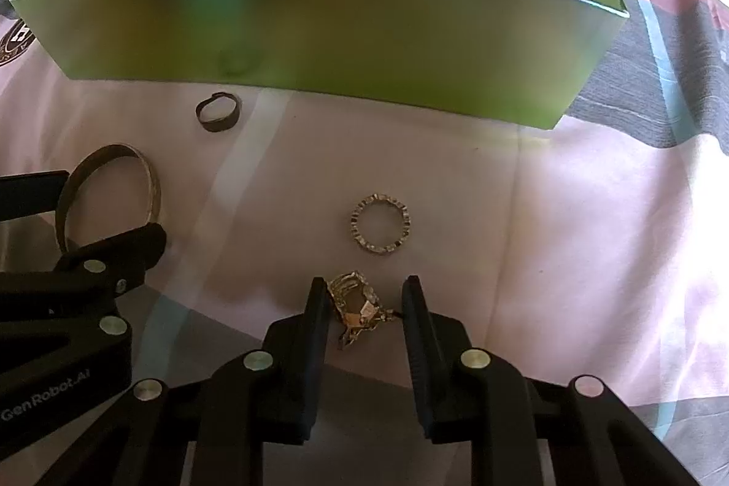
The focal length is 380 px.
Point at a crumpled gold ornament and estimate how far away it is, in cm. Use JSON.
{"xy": [356, 305], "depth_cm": 11.8}
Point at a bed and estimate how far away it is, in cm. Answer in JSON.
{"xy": [588, 224], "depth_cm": 13.7}
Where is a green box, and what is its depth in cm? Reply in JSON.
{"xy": [313, 40], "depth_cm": 13.1}
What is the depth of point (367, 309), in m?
0.12
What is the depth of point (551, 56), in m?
0.12
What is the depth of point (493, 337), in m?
0.12
